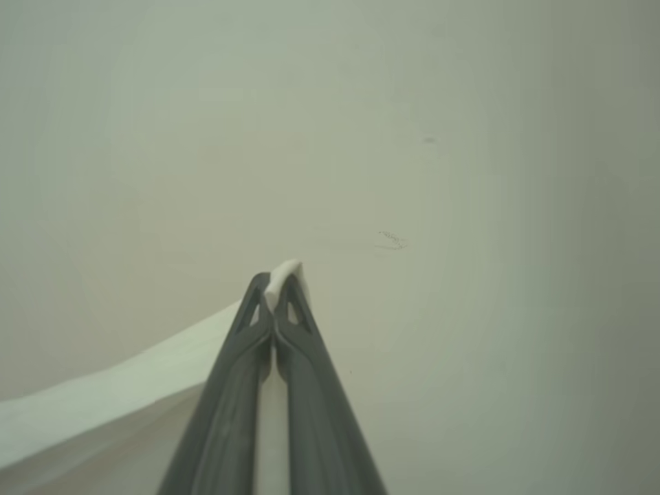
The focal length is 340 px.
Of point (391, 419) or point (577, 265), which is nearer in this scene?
point (391, 419)

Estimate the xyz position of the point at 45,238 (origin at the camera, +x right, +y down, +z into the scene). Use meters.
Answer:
(-0.302, -0.012, 0.320)

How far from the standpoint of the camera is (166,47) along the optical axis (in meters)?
0.36

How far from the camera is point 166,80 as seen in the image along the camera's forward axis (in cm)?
34.9

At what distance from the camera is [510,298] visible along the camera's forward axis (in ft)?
1.14

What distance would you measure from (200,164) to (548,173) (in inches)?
14.06

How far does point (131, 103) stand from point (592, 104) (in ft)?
1.61

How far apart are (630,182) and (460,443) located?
0.32 m

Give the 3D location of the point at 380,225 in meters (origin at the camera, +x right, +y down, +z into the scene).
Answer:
(0.047, -0.021, 0.326)

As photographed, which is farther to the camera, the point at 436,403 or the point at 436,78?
the point at 436,78

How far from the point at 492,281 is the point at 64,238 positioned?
44.3 centimetres

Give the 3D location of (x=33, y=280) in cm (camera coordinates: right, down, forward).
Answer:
(-31.6, 3.3, 31.6)

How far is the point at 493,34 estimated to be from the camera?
1.255ft

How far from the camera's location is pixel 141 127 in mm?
340

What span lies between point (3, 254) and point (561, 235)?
58.3 cm

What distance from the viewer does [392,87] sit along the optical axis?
0.36 meters

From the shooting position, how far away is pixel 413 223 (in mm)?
333

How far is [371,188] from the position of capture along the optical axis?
33.4cm

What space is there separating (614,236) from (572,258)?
52 mm

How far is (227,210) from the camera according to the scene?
1.121 ft
